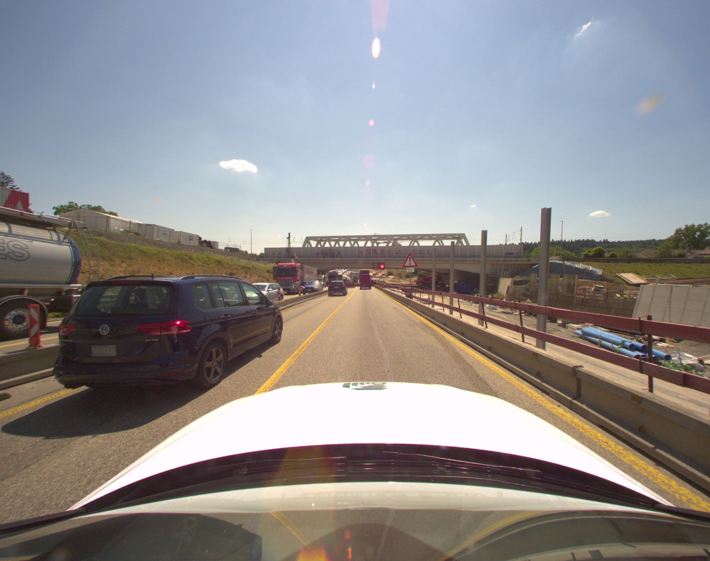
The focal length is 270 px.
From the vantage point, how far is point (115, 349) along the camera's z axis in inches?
106

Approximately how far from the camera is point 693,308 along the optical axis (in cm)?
2188

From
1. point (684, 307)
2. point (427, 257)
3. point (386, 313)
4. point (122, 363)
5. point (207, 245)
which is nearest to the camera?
point (122, 363)

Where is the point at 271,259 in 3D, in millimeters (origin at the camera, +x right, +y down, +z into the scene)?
(-24418, -6035, 79572)

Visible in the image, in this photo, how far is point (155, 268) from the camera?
25479mm

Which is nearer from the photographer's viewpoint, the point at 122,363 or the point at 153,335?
the point at 122,363

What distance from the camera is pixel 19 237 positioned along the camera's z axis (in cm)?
776

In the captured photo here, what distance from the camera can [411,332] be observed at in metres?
7.84

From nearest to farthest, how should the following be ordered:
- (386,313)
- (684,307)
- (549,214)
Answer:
1. (549,214)
2. (386,313)
3. (684,307)

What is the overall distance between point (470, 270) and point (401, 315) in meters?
57.7

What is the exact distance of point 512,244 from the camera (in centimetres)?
7165

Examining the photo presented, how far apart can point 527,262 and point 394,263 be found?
30.0 m

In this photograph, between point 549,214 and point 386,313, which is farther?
point 386,313

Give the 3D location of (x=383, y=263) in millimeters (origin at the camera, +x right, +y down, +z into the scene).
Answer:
(7219, -4108, 67768)

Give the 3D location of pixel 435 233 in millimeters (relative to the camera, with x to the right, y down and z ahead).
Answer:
(23585, -13378, 77756)

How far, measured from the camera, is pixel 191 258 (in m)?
33.0

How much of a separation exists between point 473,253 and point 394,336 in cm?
7489

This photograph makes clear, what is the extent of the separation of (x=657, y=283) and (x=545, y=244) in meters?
60.1

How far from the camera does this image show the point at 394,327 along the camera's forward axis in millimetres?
8716

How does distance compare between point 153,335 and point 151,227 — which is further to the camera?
point 151,227

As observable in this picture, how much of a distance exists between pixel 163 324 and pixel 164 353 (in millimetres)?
324

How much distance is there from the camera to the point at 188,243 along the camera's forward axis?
5395 centimetres

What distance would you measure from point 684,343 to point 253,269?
50.9 m
